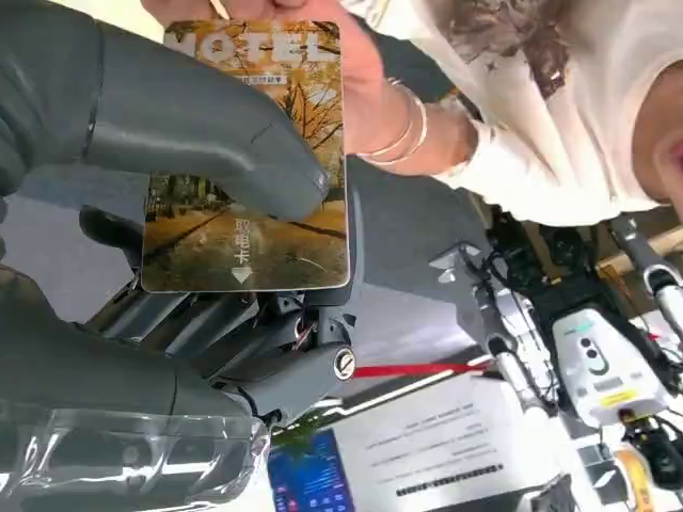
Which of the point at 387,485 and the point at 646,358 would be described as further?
the point at 387,485

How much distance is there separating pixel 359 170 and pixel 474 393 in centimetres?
486.0

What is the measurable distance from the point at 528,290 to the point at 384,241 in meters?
1.098

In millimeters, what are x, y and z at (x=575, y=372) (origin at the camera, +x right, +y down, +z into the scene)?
(820, 412, 1650)

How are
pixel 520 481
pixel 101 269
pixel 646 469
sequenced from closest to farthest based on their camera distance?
1. pixel 646 469
2. pixel 101 269
3. pixel 520 481

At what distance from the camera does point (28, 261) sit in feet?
6.583

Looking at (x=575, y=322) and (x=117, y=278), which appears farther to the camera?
(x=117, y=278)

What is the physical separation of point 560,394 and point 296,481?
567.5 centimetres

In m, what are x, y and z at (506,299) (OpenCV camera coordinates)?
(0.660, 0.175, 1.887)

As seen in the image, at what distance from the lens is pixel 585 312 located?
5.389 feet

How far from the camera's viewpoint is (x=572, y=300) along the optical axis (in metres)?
1.697

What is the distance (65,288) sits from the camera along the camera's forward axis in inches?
89.76

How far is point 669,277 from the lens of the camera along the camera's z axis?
1459 mm

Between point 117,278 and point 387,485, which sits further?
point 387,485

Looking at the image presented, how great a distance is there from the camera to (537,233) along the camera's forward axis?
6.024 ft

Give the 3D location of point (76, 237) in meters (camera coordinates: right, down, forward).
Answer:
(-1.156, -0.081, 1.948)

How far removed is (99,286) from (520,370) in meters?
2.046

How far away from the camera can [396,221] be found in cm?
258.4

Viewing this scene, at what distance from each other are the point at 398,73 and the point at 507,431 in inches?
212.16

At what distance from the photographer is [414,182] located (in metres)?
2.306

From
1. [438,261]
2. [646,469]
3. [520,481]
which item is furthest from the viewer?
[520,481]

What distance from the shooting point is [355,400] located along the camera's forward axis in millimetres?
6545

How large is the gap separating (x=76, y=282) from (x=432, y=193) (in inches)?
73.78
